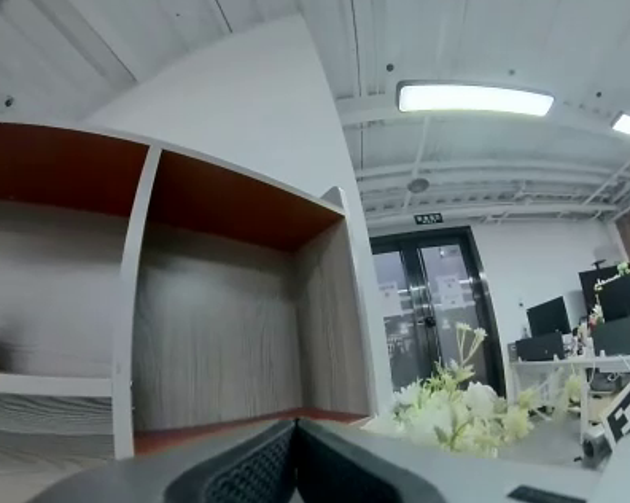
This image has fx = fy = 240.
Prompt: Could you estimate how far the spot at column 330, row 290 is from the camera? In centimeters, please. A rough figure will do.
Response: 34 cm

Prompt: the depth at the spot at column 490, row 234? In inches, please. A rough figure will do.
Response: 121 in

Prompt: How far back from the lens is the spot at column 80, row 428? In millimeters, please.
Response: 130 mm

